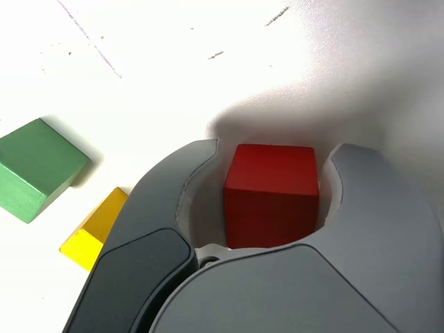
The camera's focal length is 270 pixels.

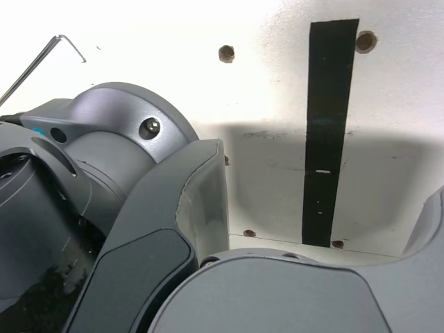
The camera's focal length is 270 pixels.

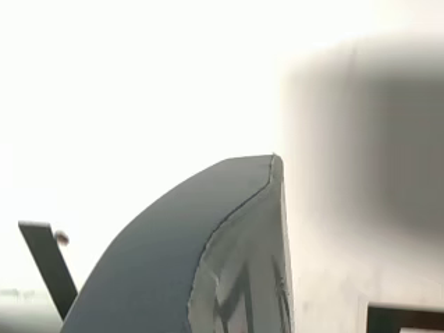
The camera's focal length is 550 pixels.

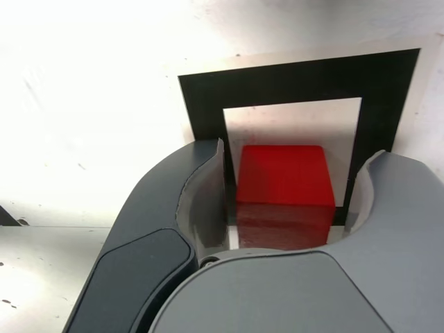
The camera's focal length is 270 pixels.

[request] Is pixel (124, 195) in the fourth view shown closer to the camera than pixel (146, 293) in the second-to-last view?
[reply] no
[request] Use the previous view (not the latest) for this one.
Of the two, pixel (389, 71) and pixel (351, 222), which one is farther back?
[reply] pixel (351, 222)
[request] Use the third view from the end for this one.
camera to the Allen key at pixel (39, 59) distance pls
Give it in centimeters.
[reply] 17.2 cm
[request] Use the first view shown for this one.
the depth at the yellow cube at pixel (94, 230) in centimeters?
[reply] 16.3 cm
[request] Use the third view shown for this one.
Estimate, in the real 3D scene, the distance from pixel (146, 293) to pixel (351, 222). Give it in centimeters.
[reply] 18.4 cm
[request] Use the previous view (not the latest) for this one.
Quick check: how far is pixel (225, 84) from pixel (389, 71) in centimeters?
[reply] 6.6 cm
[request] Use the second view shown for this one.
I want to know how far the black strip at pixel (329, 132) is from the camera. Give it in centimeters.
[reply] 14.8 cm
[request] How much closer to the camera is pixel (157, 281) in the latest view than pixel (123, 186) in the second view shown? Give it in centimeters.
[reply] 7.7 cm
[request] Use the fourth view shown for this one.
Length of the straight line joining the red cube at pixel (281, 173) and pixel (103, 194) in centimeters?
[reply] 12.4 cm
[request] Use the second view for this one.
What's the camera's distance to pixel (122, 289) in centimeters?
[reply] 6.2 cm
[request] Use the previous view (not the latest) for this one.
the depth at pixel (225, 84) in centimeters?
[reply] 22.9 cm
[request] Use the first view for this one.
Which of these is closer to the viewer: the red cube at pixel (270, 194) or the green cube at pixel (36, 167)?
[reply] the red cube
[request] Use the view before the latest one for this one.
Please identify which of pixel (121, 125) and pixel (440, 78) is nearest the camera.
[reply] pixel (440, 78)
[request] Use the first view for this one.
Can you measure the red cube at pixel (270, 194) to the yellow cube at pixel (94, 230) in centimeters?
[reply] 11.5 cm
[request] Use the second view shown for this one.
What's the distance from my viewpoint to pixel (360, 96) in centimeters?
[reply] 13.2 cm
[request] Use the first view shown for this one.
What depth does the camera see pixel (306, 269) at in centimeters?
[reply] 5.7 cm
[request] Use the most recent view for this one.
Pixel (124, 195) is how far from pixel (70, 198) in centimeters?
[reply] 4.3 cm
